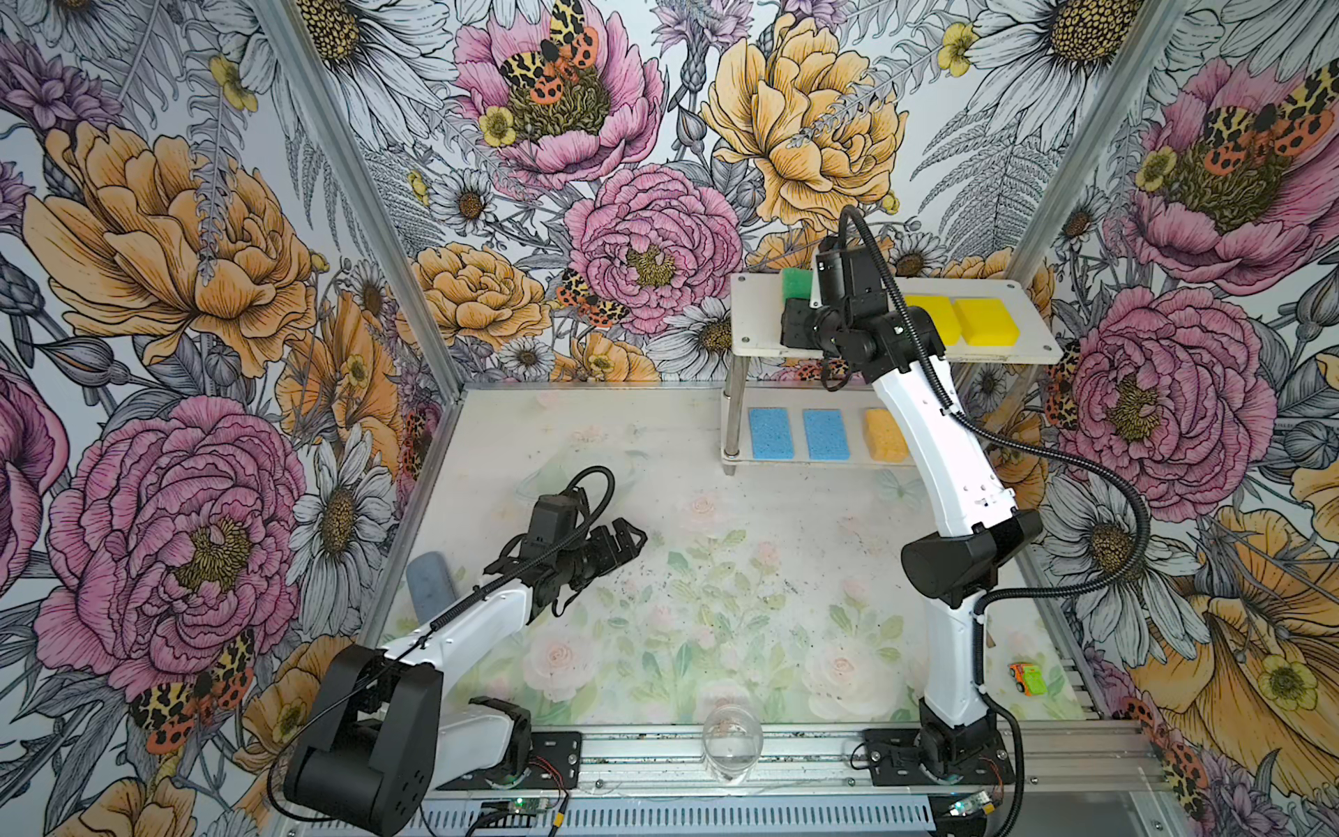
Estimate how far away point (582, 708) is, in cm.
80.1
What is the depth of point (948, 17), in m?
0.761
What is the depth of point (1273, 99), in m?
0.614
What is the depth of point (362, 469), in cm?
93.6
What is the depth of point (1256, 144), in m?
0.632
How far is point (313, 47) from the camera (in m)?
0.774
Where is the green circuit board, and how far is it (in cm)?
(980, 799), 72.1 cm
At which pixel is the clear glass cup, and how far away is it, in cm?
(732, 738), 78.3 cm
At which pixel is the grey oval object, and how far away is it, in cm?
(430, 582), 90.6 cm
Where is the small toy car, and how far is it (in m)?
(1029, 679), 0.805 m
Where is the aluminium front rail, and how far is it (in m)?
(618, 762), 0.765 m
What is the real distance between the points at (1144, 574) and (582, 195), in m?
1.082
